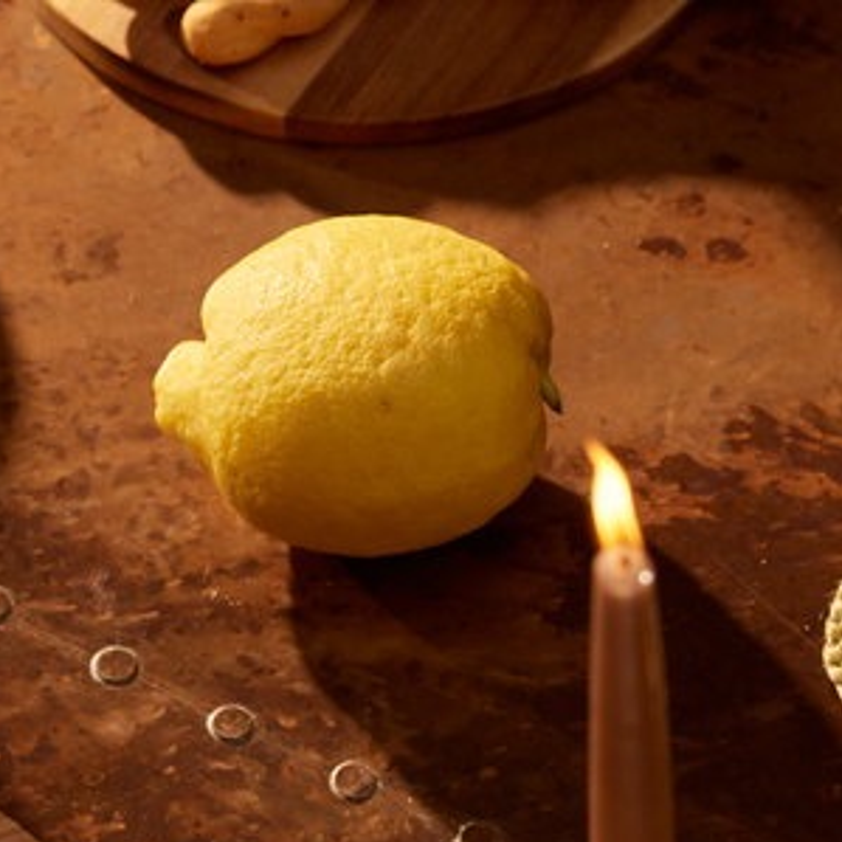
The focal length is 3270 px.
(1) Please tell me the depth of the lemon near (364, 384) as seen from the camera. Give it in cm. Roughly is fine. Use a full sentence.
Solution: The image puts the lemon near (364, 384) at a depth of 82 centimeters.
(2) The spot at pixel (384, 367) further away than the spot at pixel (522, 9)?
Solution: No
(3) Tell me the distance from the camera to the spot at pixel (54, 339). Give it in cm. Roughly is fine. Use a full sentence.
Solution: The z-distance from the camera to the spot at pixel (54, 339) is 94 centimeters.
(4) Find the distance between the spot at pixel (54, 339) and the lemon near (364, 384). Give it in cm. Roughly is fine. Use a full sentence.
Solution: The 3D distance between the spot at pixel (54, 339) and the lemon near (364, 384) comes to 15 centimeters.
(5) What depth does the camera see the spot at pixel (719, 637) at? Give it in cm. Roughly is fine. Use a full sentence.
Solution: Seen from the camera, the spot at pixel (719, 637) lies at a depth of 86 centimeters.
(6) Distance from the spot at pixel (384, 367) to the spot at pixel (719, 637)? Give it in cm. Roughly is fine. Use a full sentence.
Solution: The spot at pixel (719, 637) and the spot at pixel (384, 367) are 12 centimeters apart.
